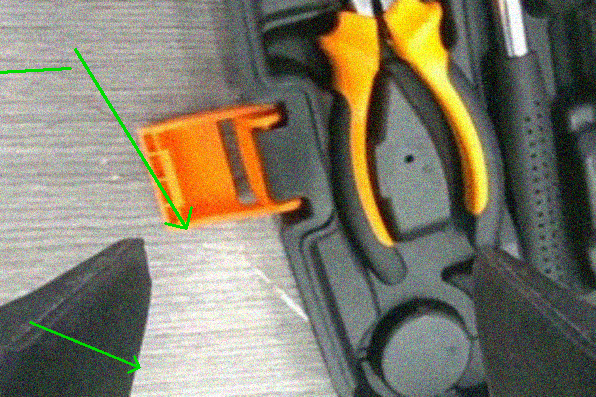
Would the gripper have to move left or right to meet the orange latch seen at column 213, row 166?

To line up with the orange latch seen at column 213, row 166, the gripper must shift left.

